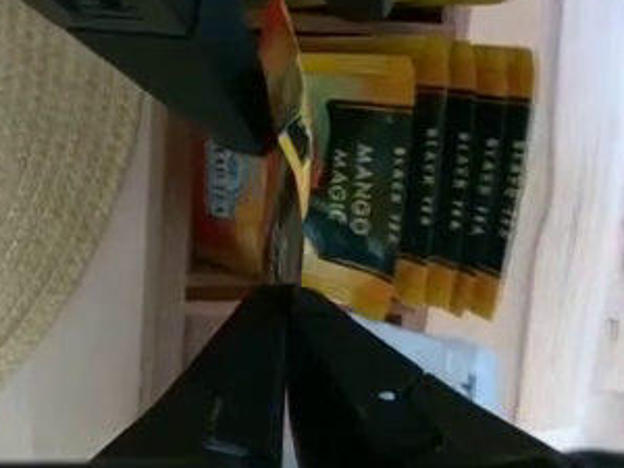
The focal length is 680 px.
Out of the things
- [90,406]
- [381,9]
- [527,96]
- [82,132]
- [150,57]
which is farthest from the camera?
[90,406]

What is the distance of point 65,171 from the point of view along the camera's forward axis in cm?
20.9

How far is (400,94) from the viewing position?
0.164 metres

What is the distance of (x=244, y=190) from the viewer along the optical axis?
0.597 ft

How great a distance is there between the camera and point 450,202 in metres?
0.172

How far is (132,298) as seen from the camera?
0.746ft

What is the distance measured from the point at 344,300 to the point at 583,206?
0.430ft

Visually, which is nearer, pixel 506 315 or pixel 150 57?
pixel 150 57

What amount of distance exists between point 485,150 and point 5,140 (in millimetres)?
140

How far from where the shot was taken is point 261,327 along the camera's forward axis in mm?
90

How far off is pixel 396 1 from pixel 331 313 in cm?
10.0

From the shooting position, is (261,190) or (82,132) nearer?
(261,190)

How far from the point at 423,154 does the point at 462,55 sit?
0.081ft

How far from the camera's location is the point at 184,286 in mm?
183

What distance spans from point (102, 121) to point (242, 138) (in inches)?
4.49

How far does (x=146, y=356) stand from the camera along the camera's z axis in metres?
0.234

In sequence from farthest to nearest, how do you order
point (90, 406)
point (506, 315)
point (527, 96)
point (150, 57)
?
point (506, 315), point (90, 406), point (527, 96), point (150, 57)

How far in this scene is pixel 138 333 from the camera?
0.759 feet

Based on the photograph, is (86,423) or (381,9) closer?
(381,9)

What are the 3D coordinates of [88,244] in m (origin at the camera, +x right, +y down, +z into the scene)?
(-0.074, 0.003, 0.217)

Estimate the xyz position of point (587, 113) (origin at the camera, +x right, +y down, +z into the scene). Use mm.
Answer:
(99, -44, 258)

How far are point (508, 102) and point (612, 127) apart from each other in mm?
117

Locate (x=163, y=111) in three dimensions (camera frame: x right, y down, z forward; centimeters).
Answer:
(-4.8, -3.9, 21.4)
